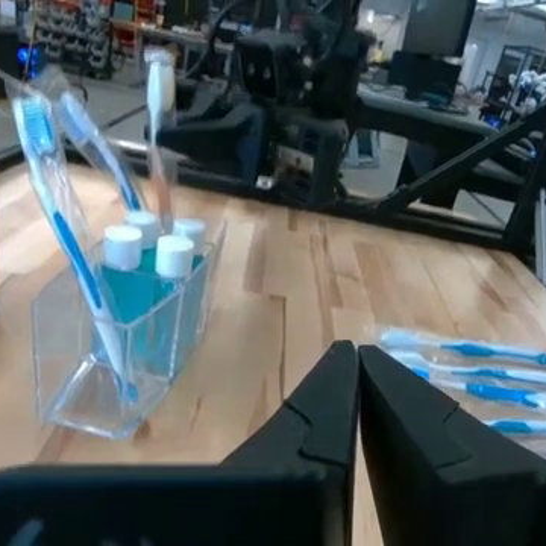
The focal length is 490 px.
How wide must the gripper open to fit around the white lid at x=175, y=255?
23 mm.
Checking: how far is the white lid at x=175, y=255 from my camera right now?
310 mm.
